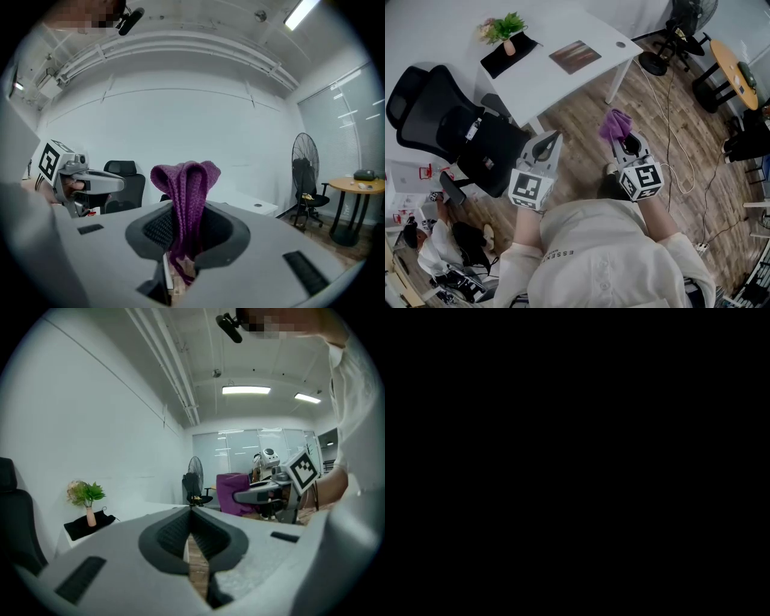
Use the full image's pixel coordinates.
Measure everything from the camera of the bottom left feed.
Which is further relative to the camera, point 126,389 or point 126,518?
point 126,389

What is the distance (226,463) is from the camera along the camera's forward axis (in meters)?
2.637

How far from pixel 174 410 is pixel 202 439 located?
1243 millimetres

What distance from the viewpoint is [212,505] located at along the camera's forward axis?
2466mm

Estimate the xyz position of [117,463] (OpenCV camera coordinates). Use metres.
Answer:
(-0.744, 0.013, 0.745)

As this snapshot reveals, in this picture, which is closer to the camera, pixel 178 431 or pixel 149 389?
pixel 149 389

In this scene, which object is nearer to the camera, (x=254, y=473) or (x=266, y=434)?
(x=254, y=473)

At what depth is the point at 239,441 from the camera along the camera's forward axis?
2608 mm

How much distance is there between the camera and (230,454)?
263.0 cm

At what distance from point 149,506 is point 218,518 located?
3.329 feet

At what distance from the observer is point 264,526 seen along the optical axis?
0.052 meters

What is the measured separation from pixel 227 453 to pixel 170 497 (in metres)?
1.999

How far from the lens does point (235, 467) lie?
256.5 cm

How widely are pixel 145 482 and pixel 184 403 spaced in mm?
1931

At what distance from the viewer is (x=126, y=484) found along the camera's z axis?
2.702 ft

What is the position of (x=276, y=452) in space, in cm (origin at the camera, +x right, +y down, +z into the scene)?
(266.9, -30.5, 229.4)

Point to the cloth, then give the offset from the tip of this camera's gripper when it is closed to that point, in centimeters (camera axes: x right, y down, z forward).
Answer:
[231,491], offset (7.6, 1.1, 7.3)

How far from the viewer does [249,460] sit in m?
2.492
